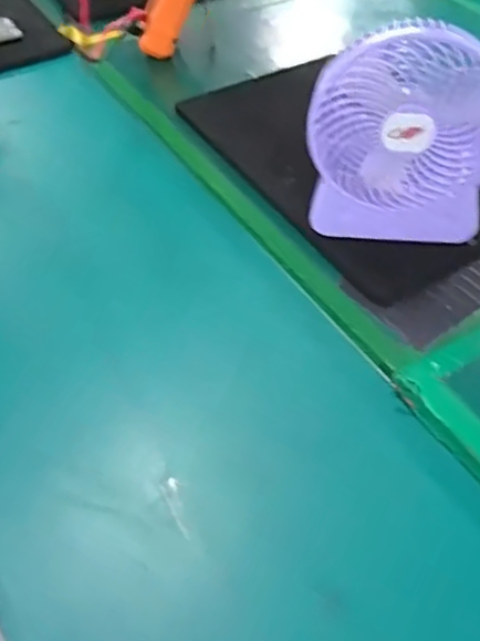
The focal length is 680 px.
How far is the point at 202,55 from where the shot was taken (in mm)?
824

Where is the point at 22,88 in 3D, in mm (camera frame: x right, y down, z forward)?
(-251, -270, 789)

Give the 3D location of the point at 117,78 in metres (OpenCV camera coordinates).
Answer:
(-0.136, -0.272, 0.760)

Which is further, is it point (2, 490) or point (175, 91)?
point (175, 91)

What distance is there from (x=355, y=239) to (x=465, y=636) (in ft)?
0.982

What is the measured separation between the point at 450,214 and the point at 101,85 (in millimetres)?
417

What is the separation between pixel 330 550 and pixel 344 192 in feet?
0.881

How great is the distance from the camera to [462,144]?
1.619 feet

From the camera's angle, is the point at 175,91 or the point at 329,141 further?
the point at 175,91

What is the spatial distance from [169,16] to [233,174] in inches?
9.14

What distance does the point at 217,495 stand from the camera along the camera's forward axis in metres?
0.507

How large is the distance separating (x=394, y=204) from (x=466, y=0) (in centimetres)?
74.5

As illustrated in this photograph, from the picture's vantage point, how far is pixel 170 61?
2.662ft

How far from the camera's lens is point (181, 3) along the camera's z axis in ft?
2.473

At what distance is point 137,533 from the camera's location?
0.486 meters

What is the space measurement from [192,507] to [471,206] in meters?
0.313

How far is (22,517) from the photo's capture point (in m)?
0.467

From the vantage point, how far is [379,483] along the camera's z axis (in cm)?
48.5

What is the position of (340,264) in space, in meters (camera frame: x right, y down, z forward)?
(0.082, -0.047, 0.554)

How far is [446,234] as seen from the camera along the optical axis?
1.783ft
